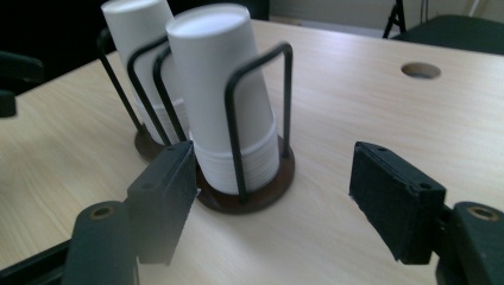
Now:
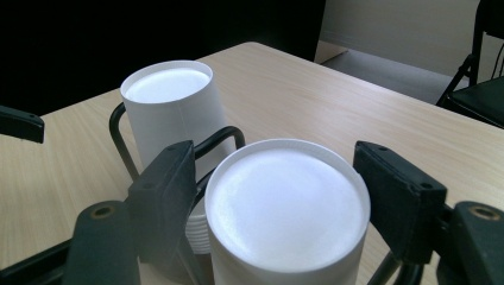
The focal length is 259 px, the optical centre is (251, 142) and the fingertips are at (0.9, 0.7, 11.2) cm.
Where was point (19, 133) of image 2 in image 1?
[22, 76]
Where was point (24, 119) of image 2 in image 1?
[25, 60]
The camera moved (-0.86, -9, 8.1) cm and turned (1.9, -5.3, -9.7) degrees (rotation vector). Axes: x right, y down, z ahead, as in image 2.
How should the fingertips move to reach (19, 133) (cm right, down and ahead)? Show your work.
In image 1: (22, 76)
Lens distortion: small
Without the rotation = (22, 76) rotated by (-1.9, 5.3, 9.7) degrees = (76, 57)
Disparity in y = 57 - 133 = -76 px
Pixels from centre = 57 - 142 = -85 px
Depth = (focal length * move down - pixels from centre * move ahead) / disparity = (259 * (-9) - (-85) * 8.1) / (-76) = (-2331 - (-688.5)) / (-76) = -1642.5 / (-76) = 21.6 cm
Right of the camera ~ -19.5 cm
Down from the camera ~ -0.7 cm
Offset = (right, down, depth) - fingertips = (-19.5, -0.7, 21.6) - (0.9, 0.7, 11.2) = (-20.4, -1.4, 10.4) cm
Between the fingers? no
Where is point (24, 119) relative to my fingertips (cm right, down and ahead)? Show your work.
In image 1: (25, 60)
Lens distortion: small
Without the rotation = (25, 60) rotated by (-1.9, 5.3, 9.7) degrees = (81, 43)
Disparity in y = 43 - 119 = -76 px
Pixels from centre = 43 - 142 = -99 px
Depth = (focal length * move down - pixels from centre * move ahead) / disparity = (259 * (-9) - (-99) * 8.1) / (-76) = (-2331 - (-801.9)) / (-76) = -1529.1 / (-76) = 20.1 cm
Right of the camera ~ -17.8 cm
Down from the camera ~ -1.8 cm
Offset = (right, down, depth) - fingertips = (-17.8, -1.8, 20.1) - (0.9, 0.7, 11.2) = (-18.7, -2.5, 8.9) cm
Between the fingers? no
